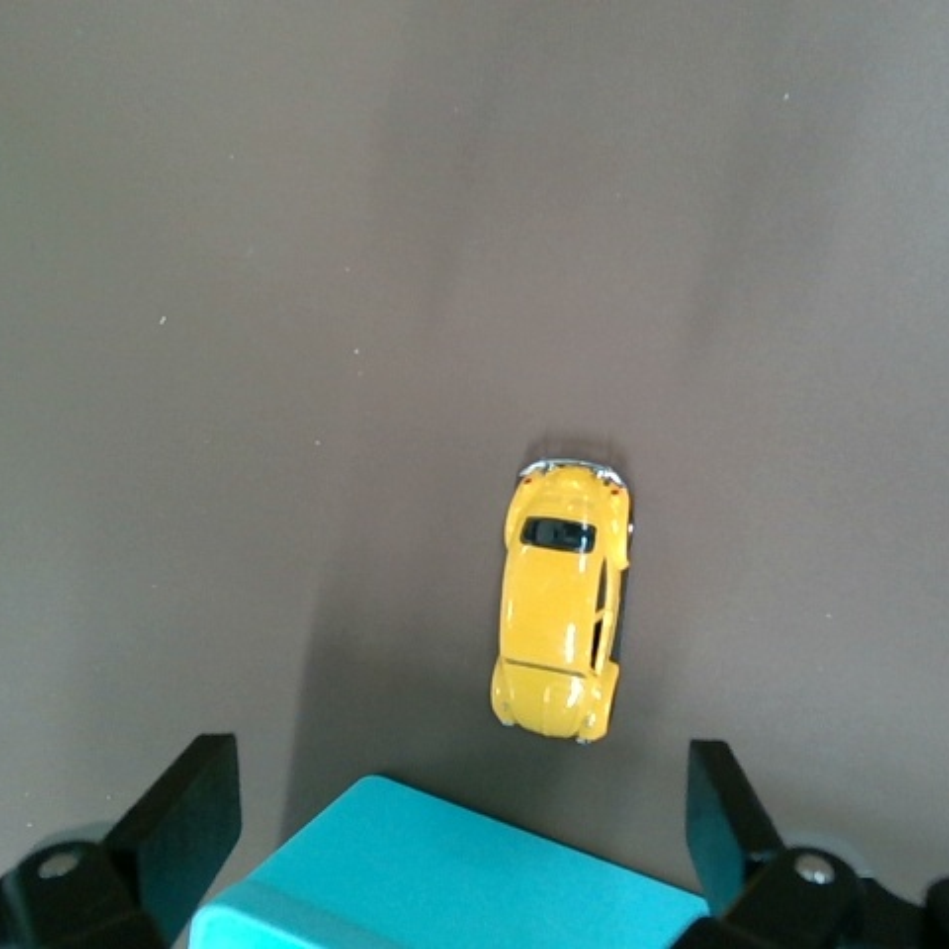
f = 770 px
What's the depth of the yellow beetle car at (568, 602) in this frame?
Roughly 267 mm from the viewpoint.
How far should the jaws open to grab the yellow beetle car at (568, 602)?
About 45 mm.
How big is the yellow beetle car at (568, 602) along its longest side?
About 104 mm, I think.
